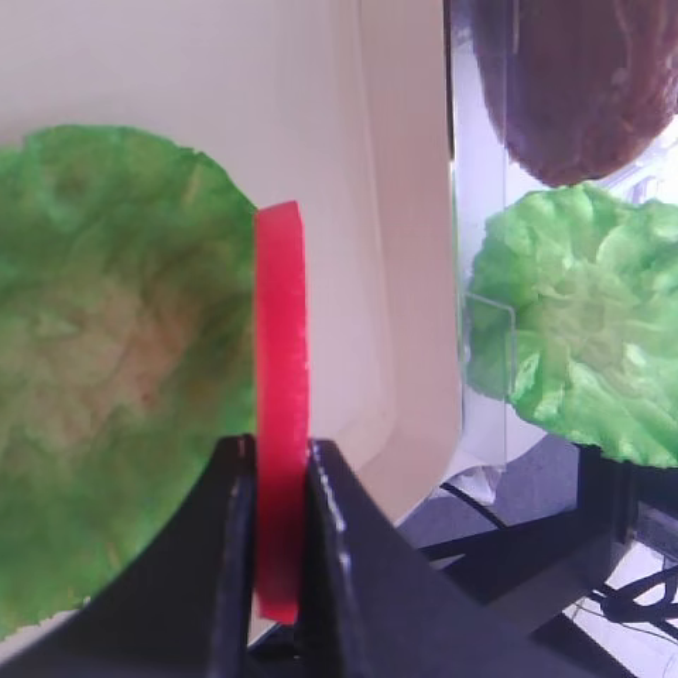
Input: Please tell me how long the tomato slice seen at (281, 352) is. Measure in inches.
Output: The real-world length of the tomato slice seen at (281, 352) comes to approximately 2.6 inches.
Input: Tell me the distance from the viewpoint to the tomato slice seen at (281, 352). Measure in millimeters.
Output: The distance from the camera to the tomato slice seen at (281, 352) is 104 millimeters.
